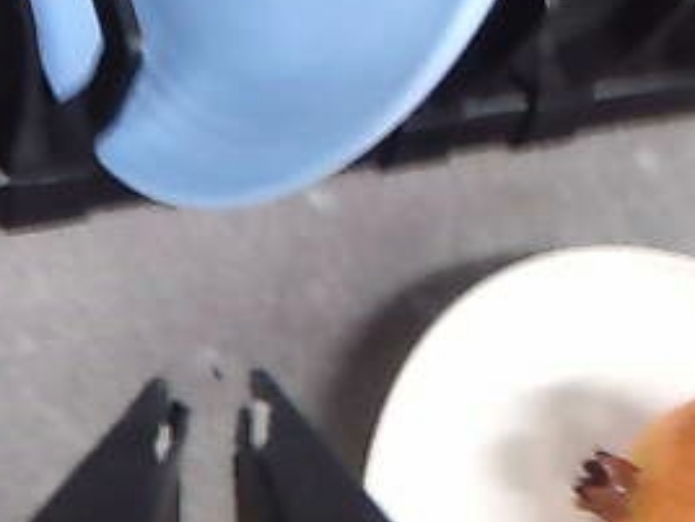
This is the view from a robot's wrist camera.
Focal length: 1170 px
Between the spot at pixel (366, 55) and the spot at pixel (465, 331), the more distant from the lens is the spot at pixel (465, 331).
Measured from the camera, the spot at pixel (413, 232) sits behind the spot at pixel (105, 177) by 56 millimeters.
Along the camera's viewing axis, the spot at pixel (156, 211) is 357 millimeters out.
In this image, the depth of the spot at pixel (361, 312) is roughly 369 millimeters.
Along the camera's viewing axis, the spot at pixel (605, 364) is 386 millimeters out.
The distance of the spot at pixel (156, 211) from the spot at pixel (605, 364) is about 148 millimeters.
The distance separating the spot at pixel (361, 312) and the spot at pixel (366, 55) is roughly 111 millimeters.
